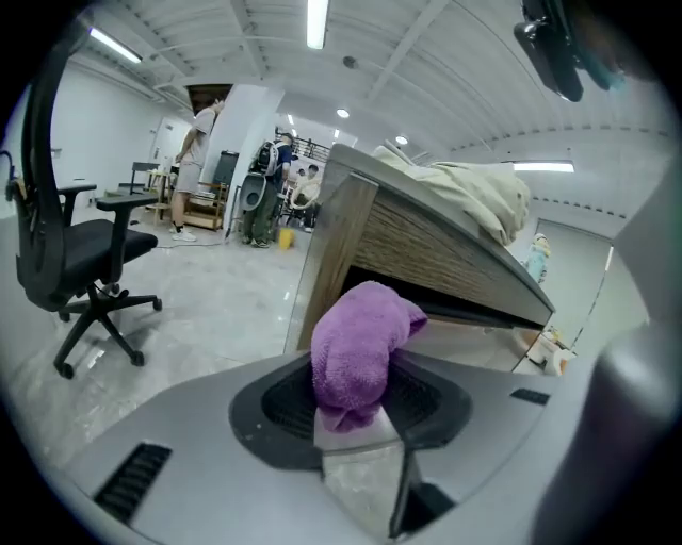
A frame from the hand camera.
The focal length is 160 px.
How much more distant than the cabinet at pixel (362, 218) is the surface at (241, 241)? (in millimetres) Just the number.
1944
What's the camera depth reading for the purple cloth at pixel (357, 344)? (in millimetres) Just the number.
74
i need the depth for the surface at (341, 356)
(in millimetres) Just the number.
74
